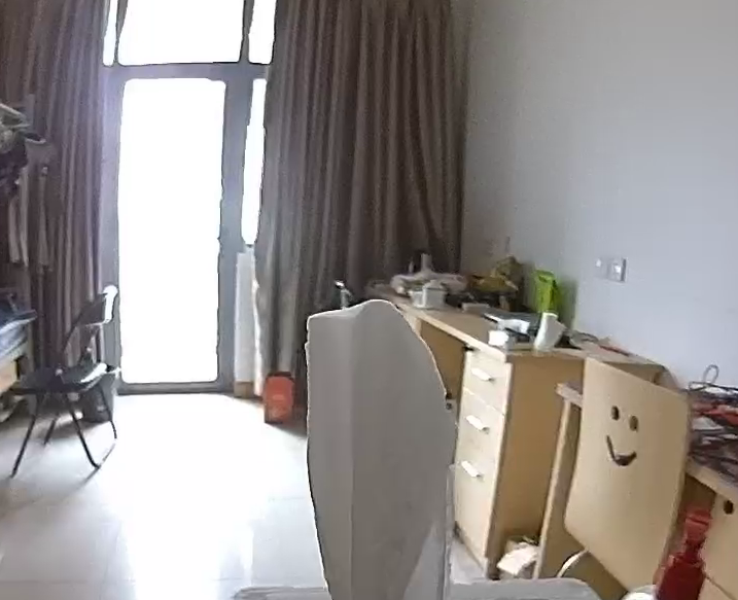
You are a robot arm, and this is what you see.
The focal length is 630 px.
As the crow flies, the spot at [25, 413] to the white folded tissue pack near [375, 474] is 12 ft.
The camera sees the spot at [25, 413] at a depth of 10 ft.
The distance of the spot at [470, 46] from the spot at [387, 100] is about 2 ft.
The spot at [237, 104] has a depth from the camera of 12 ft.
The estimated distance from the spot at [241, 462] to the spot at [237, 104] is 7 ft.
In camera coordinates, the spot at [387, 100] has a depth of 12 ft.
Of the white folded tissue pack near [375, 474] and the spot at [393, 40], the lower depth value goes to the white folded tissue pack near [375, 474].
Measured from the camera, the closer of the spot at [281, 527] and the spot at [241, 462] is the spot at [281, 527].
